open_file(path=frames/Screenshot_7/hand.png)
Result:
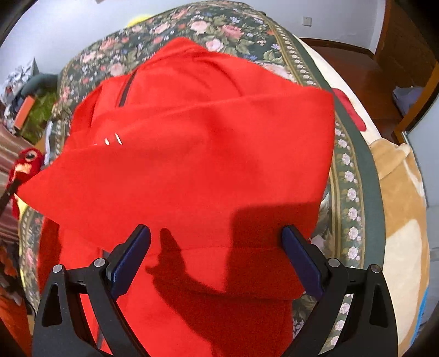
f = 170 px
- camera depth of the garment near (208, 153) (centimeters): 12.8
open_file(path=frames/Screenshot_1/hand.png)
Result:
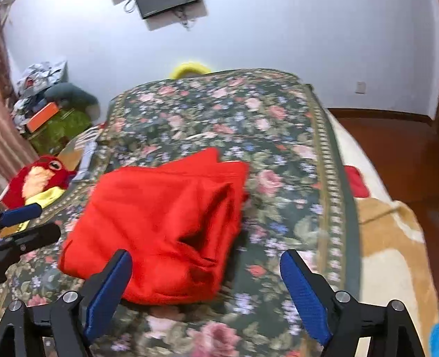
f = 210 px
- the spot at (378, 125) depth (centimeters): 126.4
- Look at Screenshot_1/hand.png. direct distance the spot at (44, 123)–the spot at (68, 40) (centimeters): 70.1
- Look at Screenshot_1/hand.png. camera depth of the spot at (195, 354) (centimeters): 15.1
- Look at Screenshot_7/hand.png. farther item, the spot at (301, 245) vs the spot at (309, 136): spot at (309, 136)
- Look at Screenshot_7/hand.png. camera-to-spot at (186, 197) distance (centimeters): 12.5
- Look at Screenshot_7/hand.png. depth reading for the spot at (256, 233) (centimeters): 11.4
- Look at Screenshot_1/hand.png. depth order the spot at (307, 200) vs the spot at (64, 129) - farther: spot at (64, 129)
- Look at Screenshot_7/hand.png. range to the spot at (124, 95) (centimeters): 19.3
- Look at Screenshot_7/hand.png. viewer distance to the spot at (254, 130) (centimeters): 12.4
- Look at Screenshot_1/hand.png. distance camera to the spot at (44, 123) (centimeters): 112.3
